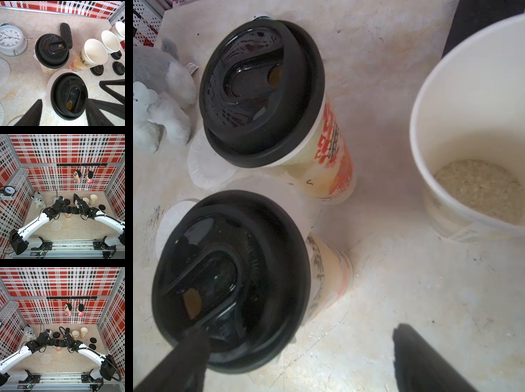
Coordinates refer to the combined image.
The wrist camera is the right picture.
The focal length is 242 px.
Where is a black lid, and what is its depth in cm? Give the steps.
Position in the image: (230, 278)
Edge pixels: (168, 239), (301, 322)
Apparent size = √((301 - 168)² + (322 - 239)²) = 157 px
Real size ≈ 8.6 cm
Distance = focal length · real size / apparent size = 242 · 8.6 / 157 = 13.3 cm
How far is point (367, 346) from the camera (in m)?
0.26
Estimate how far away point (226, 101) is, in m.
0.15
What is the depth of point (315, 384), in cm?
26.9
